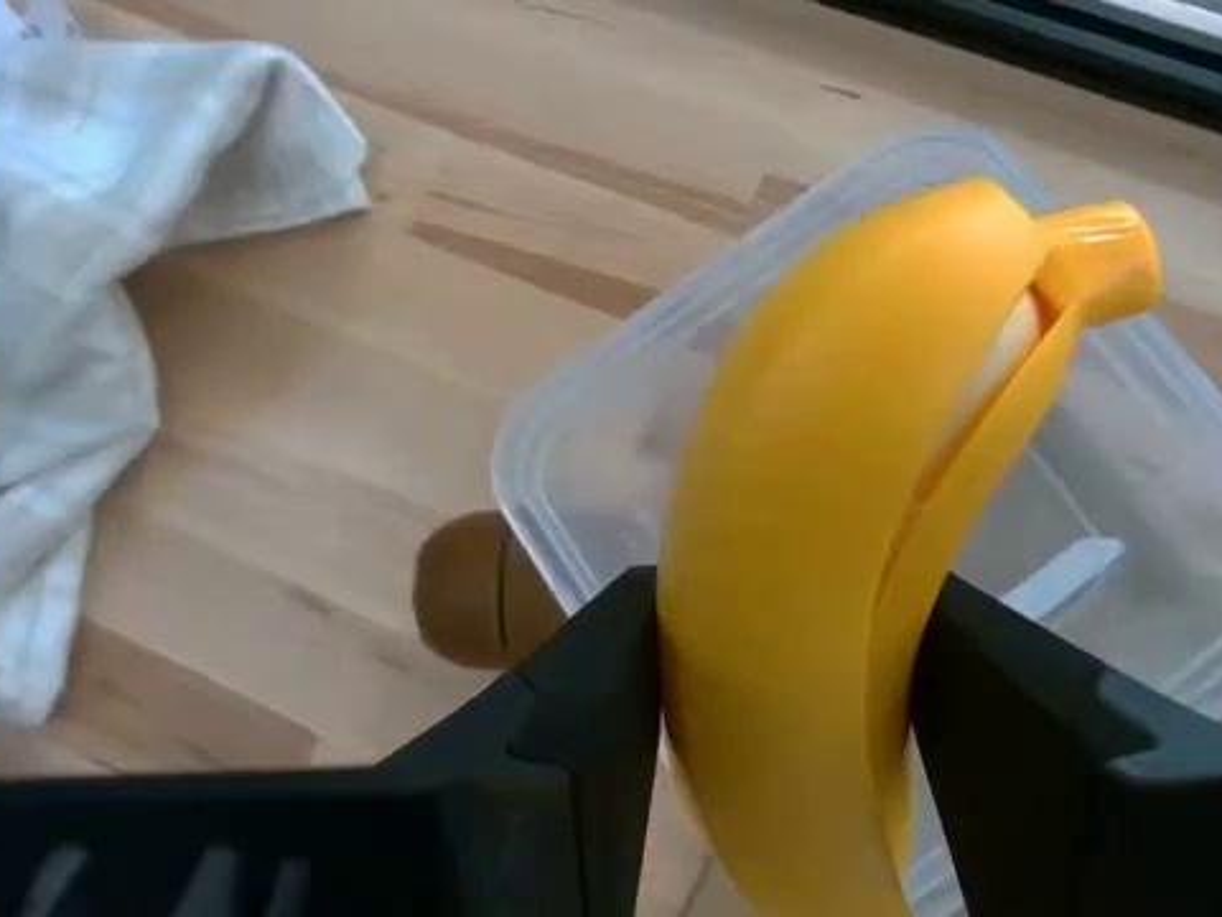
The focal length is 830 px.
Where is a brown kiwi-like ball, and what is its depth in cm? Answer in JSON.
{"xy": [484, 607], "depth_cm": 24.6}
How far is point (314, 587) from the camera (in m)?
0.299
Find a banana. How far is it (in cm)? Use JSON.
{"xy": [897, 355], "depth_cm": 7.7}
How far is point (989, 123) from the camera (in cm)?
30.3
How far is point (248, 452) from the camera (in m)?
0.308
